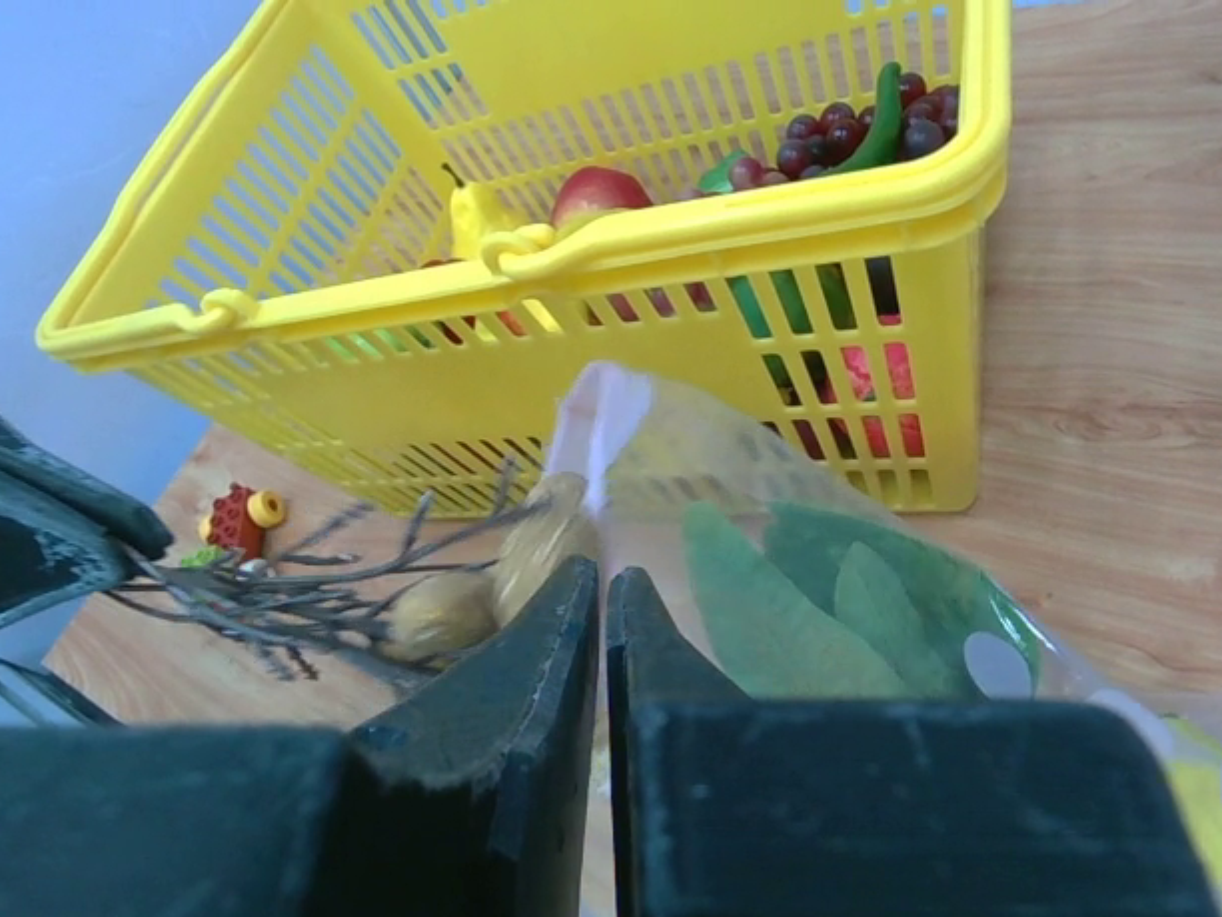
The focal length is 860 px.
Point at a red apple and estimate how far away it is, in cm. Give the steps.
Position in the image: (600, 188)
Edges: (556, 200), (640, 181)
Apparent span = sqrt((640 - 556)^2 + (200 - 181)^2) = 86 px
True span: about 5.9 cm
Distance = focal length * true span / apparent span = 860 * 5.9 / 86 = 59.0 cm
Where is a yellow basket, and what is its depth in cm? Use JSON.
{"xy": [400, 64], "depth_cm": 58.1}
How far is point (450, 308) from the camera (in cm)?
30.9
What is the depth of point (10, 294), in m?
0.667
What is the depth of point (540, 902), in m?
0.081
